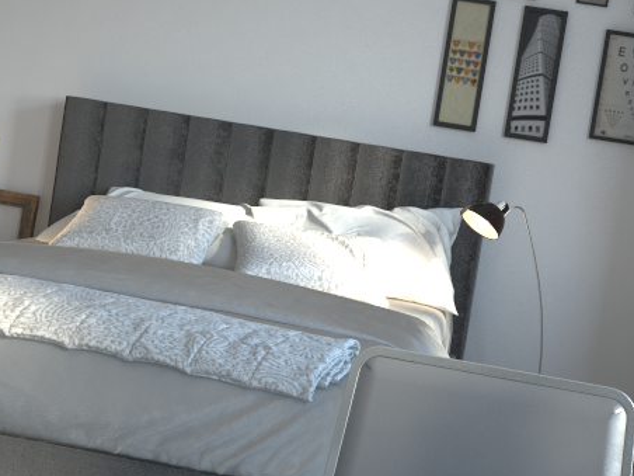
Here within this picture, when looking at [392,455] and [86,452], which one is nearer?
[392,455]

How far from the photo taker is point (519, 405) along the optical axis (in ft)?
5.82

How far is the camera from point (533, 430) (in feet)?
5.79

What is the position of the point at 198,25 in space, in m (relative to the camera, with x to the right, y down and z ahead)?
(-0.46, -0.84, 4.96)

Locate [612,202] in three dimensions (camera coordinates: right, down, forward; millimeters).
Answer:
(1120, -133, 4642)

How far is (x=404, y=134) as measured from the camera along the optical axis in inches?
189

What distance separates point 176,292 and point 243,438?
0.89m

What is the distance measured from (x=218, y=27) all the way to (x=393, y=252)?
1236 mm

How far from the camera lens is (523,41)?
4661 mm

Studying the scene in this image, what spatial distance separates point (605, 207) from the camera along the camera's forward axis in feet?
15.3

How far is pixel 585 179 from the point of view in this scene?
4.66 metres

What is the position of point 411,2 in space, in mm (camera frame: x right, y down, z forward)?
(365, -908, 4763)

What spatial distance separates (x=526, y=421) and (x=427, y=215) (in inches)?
109

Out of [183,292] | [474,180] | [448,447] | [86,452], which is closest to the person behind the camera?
[448,447]

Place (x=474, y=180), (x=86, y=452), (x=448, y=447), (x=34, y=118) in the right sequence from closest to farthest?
(x=448, y=447)
(x=86, y=452)
(x=474, y=180)
(x=34, y=118)

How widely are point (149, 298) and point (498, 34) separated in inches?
74.5

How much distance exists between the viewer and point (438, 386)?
1800 millimetres

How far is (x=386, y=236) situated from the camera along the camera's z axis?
174 inches

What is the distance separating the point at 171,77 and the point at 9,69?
0.68m

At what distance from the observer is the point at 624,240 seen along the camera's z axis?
4.64m

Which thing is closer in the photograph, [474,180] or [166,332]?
[166,332]

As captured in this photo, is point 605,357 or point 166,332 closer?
point 166,332

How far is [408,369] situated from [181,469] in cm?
107
